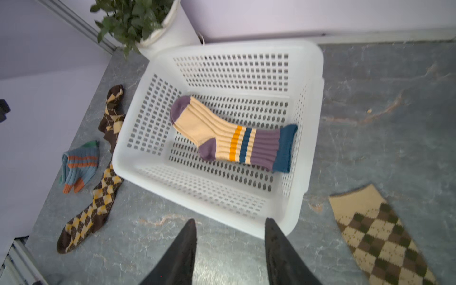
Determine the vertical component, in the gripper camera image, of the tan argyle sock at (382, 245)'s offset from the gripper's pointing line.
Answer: Shift 13.9 centimeters down to line up.
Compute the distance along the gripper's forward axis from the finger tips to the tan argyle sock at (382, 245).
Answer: 7.8 centimeters or so.
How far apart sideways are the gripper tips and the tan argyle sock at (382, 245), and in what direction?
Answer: 21.5 centimeters to the right to line up with the tan argyle sock at (382, 245).
